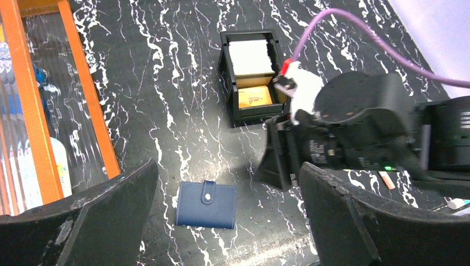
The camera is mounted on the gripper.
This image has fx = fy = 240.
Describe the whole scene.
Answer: The view looks down on a dark, speckled surface with a flat dark item near the bottom and a black holder with pale and yellow-orange contents near the top. An orange-framed structure stands on the left, and black robotic hardware with a purple cable reaches in from the right. Black gripper fingers show at the bottom edge.
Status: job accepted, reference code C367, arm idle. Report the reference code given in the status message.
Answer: C367
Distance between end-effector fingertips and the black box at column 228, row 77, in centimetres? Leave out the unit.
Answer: 37.0
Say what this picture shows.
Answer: A dark speckled surface is seen from above, with a flat dark item, a black holder, an orange-framed structure and black robotic hardware on or around it.
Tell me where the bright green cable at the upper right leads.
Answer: The cable at the upper right is purple, not green, and it leads toward the black hardware.
